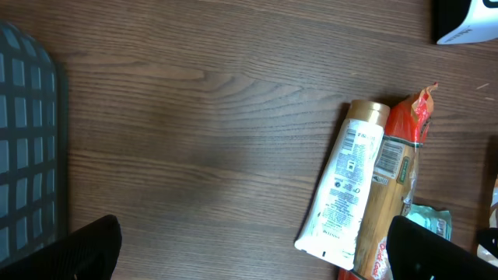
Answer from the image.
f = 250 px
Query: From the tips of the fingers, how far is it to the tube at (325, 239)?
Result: The distance separating the tube at (325, 239) from the fingertips is 27.2 centimeters.
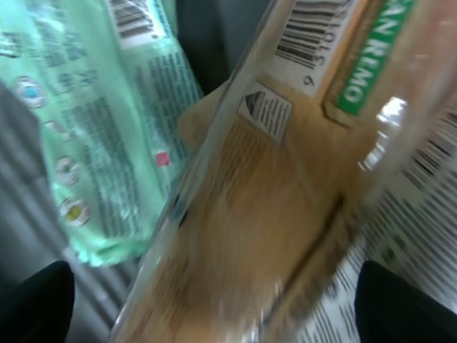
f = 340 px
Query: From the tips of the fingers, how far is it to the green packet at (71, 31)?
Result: The distance separating the green packet at (71, 31) from the fingertips is 9.7 centimeters.
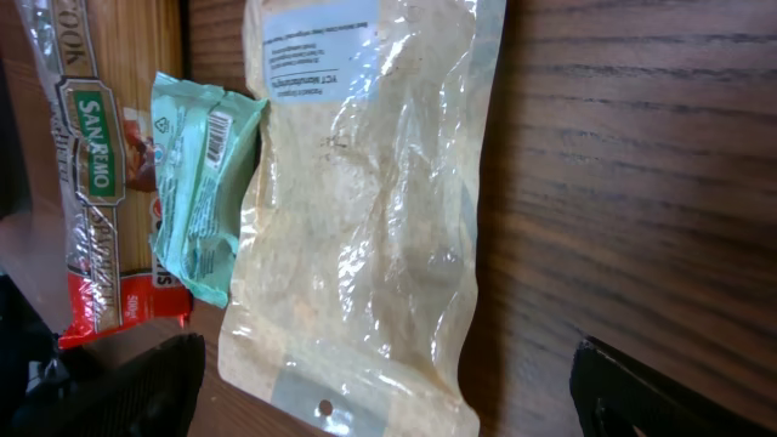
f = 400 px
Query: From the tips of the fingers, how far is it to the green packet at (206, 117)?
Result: The distance separating the green packet at (206, 117) from the fingertips is 17.6 centimeters.
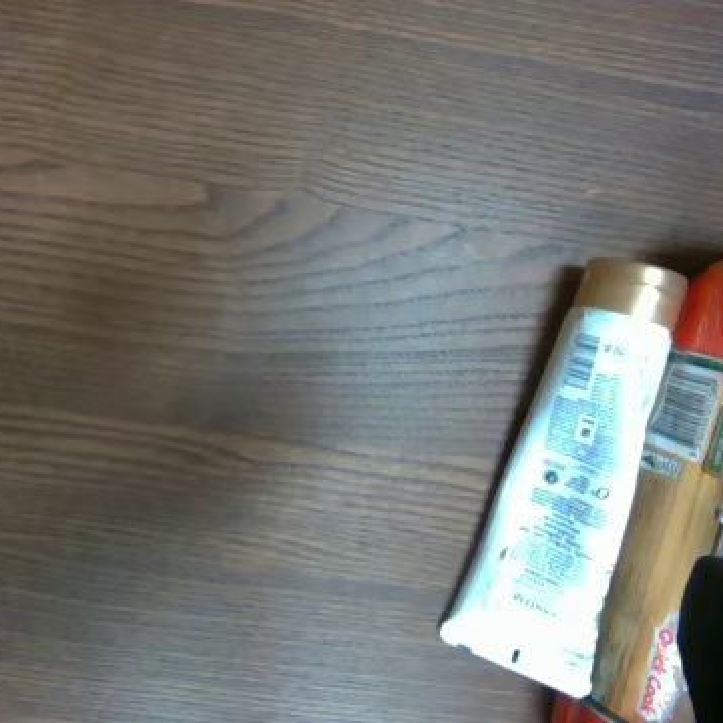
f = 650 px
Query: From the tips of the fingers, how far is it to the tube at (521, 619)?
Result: The distance separating the tube at (521, 619) from the fingertips is 27.1 centimeters.
